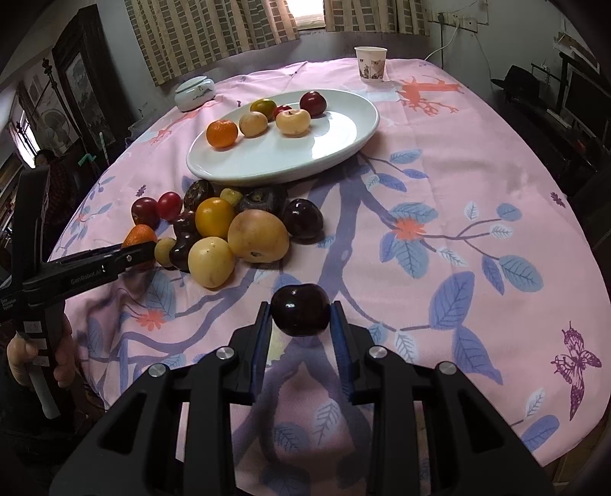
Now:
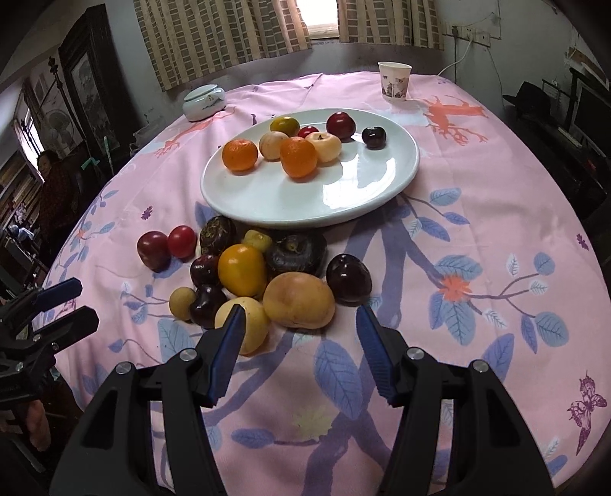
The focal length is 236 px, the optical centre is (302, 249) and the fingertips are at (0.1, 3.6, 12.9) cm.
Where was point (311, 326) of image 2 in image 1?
[269, 258]
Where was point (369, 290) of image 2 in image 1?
[321, 228]
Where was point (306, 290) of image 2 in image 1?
[259, 220]
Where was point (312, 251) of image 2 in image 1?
[273, 200]
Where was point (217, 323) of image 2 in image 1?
[190, 261]
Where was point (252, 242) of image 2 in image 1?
[225, 197]
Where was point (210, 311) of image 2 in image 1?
[185, 252]
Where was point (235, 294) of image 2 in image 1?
[208, 239]
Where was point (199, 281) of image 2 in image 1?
[180, 231]
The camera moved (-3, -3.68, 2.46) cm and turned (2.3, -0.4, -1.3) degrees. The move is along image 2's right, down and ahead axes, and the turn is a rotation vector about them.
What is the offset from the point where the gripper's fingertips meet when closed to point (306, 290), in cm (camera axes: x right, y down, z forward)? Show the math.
Same point in image 1: (259, 220)
Lens distortion: small
Without the rotation = (259, 220) rotated by (-2.3, 0.4, 1.3) degrees = (261, 229)
Shift in y = 229 − 290 = -61 px
Pixels from centre = 229 − 249 = -20 px
Depth = (focal length × move down − pixels from centre × move ahead) / shift = (236 × (-3.68) − (-20) × 2.46) / (-61) = (-868.48 − (-49.2)) / (-61) = -819.28 / (-61) = 13.4 cm
Right of the camera = (x − centre x) × depth / focal length = (306 − 302) × 13.4 / 236 = 0.2 cm
Down from the camera = (y − centre y) × depth / focal length = (290 − 249) × 13.4 / 236 = 2.3 cm
Offset = (right, down, depth) − fingertips = (0.2, 2.3, 13.4) − (0.1, 3.6, 12.9) = (0.1, -1.3, 0.5) cm
Would the fingertips close on that exact spot? maybe
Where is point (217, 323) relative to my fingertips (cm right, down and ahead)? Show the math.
Same point in image 1: (190, 261)
Lens distortion: too large to triangulate
Depth by eye ≈ 14.1 cm
Right of the camera ≈ -5.5 cm
Down from the camera ≈ 4.8 cm
Offset = (right, down, depth) − fingertips = (-5.5, 4.8, 14.1) − (0.1, 3.6, 12.9) = (-5.6, 1.2, 1.2) cm
Would the fingertips close on that exact spot? no
